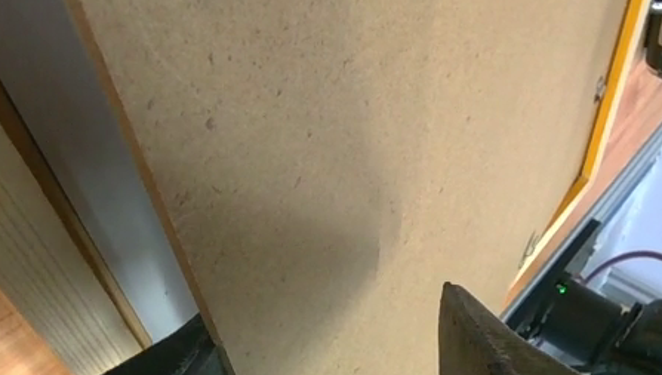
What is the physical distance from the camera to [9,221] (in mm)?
116

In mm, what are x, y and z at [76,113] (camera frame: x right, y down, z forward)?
(-47, -14, 121)

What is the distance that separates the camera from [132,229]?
0.467ft

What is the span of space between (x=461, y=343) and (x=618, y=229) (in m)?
0.737

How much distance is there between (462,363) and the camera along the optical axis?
11.2 cm

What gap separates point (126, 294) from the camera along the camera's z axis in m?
0.148

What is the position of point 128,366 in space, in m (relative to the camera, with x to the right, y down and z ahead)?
(-0.029, 0.026, 0.091)

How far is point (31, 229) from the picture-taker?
120 millimetres

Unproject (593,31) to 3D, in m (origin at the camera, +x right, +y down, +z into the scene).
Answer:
(0.129, -0.076, 0.314)

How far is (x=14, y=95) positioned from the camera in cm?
10.8

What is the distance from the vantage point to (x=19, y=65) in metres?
0.108

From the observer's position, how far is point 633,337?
0.519 m

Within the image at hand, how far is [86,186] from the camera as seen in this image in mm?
128
